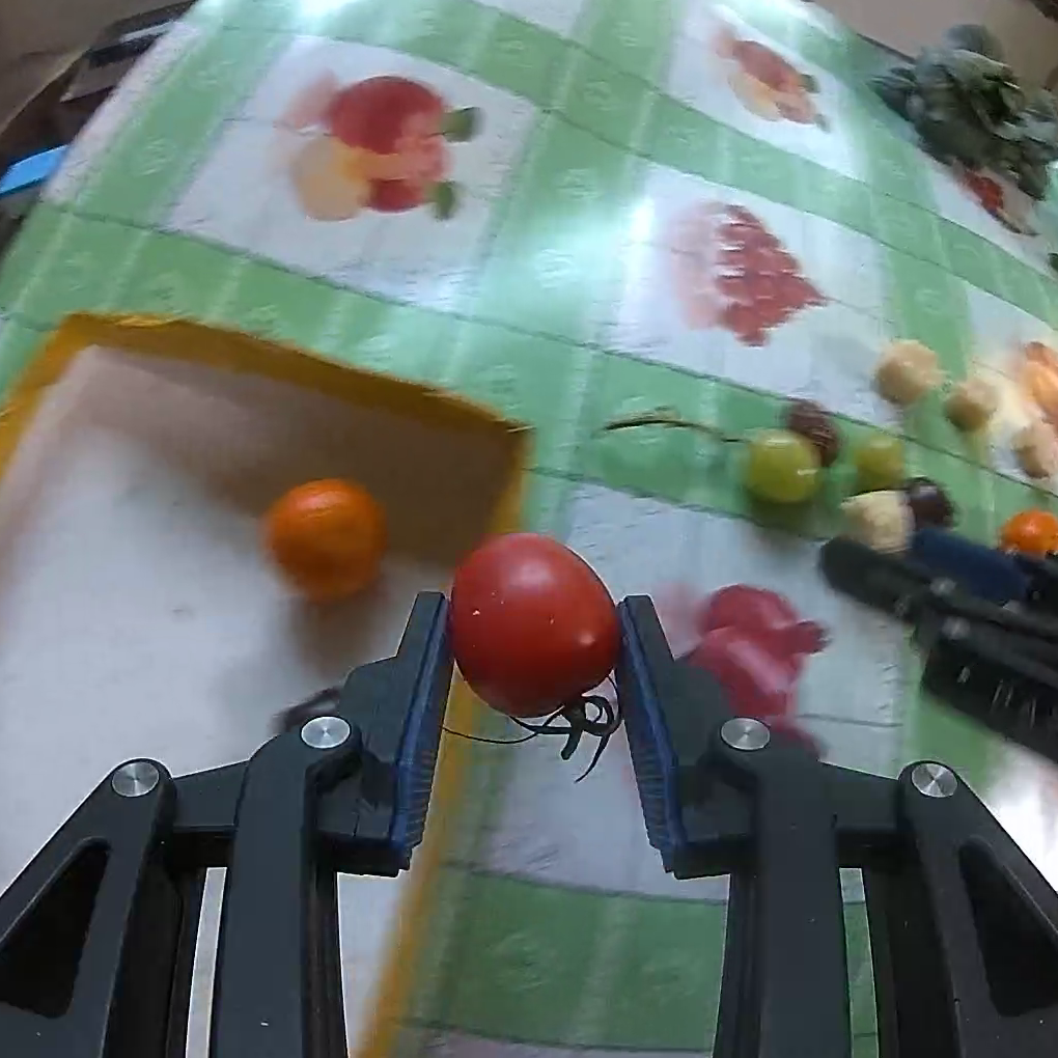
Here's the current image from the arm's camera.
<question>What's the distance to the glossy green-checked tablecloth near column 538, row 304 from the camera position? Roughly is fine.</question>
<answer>The distance between the camera and the glossy green-checked tablecloth comes out to 26 cm.</answer>
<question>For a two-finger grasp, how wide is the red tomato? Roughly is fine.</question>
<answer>The physical width of the red tomato comes out to 3 cm.</answer>
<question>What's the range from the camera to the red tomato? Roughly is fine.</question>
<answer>By my estimate, the red tomato is 10 cm from the camera.</answer>
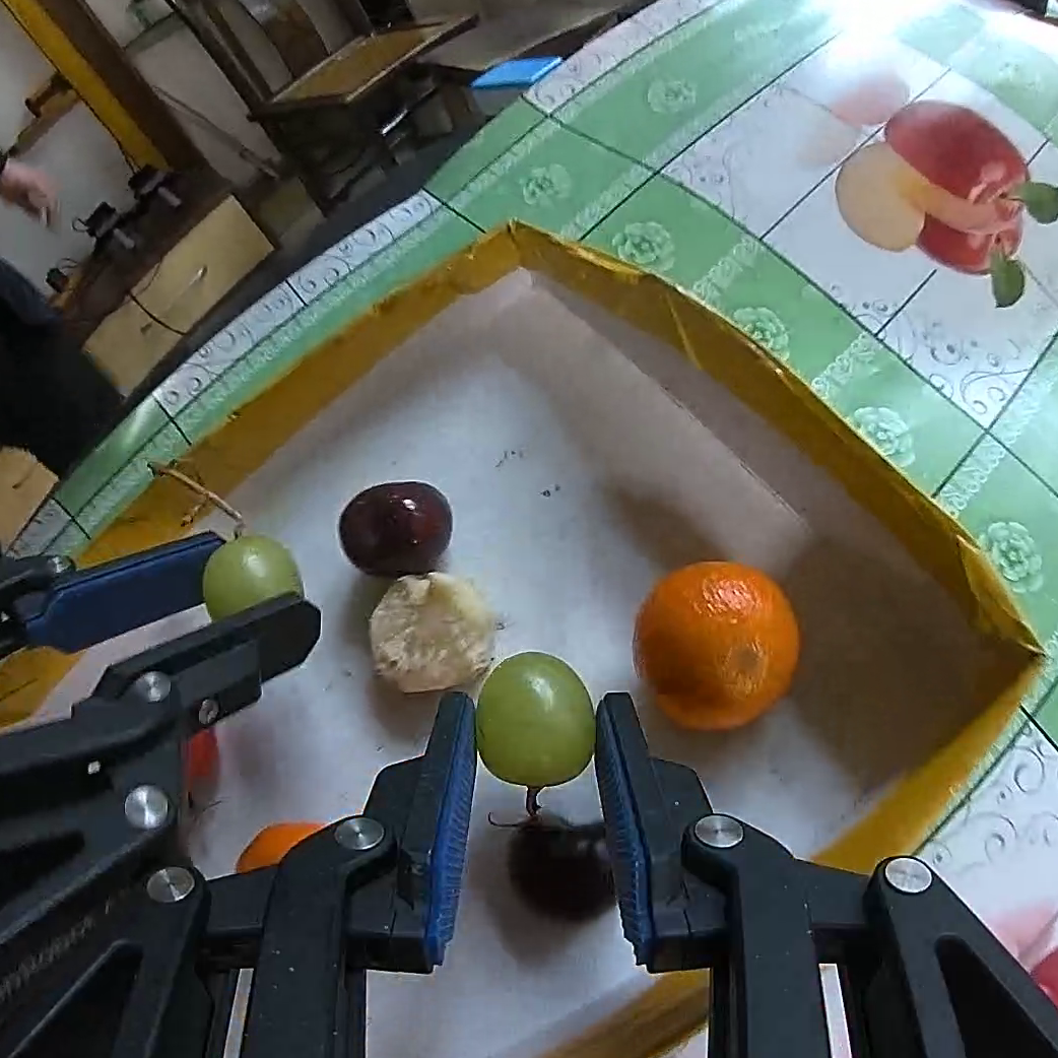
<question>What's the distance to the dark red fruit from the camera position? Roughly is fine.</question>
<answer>The distance between the camera and the dark red fruit comes out to 15 cm.</answer>
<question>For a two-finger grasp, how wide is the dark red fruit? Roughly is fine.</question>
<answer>The physical width of the dark red fruit comes out to 3 cm.</answer>
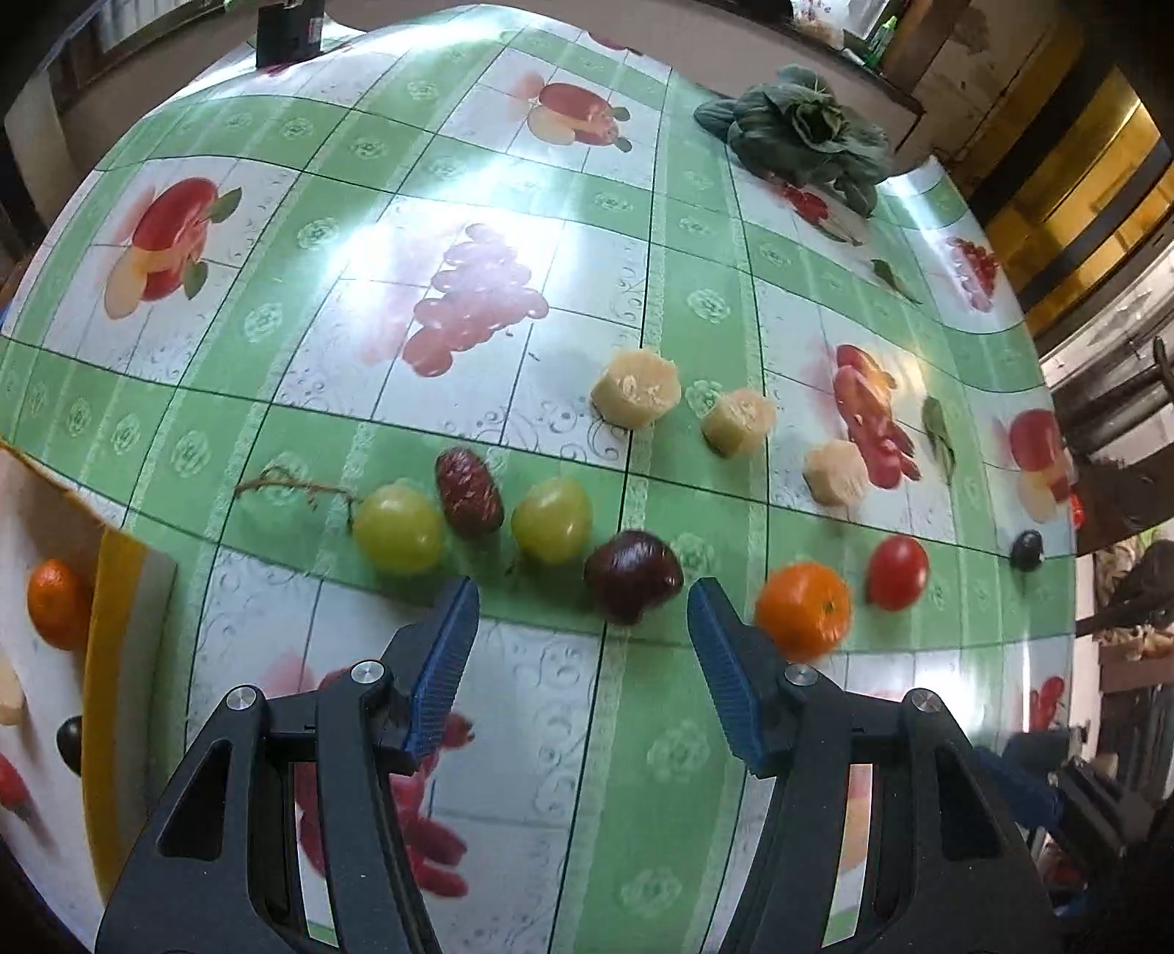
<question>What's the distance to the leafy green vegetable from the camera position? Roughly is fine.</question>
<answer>The distance between the camera and the leafy green vegetable comes out to 25 cm.</answer>
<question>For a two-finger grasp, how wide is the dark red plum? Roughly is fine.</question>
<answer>The physical width of the dark red plum comes out to 3 cm.</answer>
